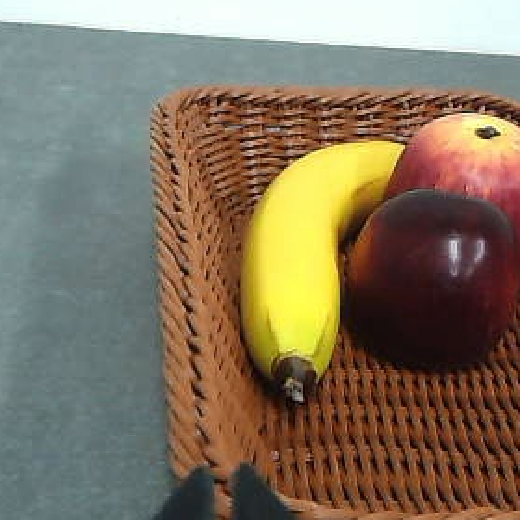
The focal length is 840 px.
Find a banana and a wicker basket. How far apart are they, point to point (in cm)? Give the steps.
Banana: at (298, 255), depth ≈ 31.4 cm
Wicker basket: at (192, 327), depth ≈ 24.5 cm
Difference in the image plane ≈ 4.4 cm
Depth difference = 31.4 - 24.5 = 6.9 cm
Distance = sqrt(difference in the image plane^2 + depth difference^2) = sqrt(4.4^2 + 6.9^2) = 8.2 cm
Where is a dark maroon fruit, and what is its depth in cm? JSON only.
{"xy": [433, 275], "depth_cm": 29.8}
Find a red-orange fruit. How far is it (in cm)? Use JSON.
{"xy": [481, 160], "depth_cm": 34.1}
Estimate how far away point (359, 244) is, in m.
0.33
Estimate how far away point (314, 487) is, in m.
0.27
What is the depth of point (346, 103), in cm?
42.9
